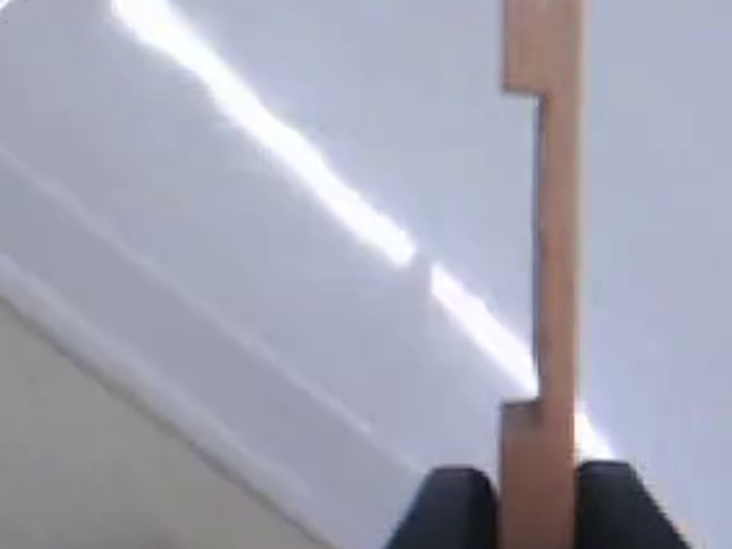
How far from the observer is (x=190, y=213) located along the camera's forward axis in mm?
250

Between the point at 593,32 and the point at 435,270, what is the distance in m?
0.060

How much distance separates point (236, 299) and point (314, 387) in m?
0.023

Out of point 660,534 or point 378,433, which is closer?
point 660,534

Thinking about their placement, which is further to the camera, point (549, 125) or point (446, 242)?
point (446, 242)

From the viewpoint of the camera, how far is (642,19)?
0.857ft

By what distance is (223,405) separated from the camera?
0.245 meters

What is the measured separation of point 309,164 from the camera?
253mm

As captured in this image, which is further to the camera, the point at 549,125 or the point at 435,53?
the point at 435,53

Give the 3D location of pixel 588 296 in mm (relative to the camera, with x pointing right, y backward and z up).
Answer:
(44, -252, -4)

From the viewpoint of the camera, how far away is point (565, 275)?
0.105 metres

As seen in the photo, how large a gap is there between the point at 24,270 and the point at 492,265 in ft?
0.291

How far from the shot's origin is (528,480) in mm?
105

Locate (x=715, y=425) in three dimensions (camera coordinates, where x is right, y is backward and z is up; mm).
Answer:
(70, -250, -30)

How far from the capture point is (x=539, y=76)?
0.100 meters

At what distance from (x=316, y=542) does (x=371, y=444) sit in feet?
0.069

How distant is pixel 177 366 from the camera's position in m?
0.245

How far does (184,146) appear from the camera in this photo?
0.252 metres

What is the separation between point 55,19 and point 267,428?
89 millimetres

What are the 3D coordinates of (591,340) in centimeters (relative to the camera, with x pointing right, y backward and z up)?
(4.5, -25.1, -1.3)

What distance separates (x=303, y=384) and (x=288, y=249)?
2.6cm
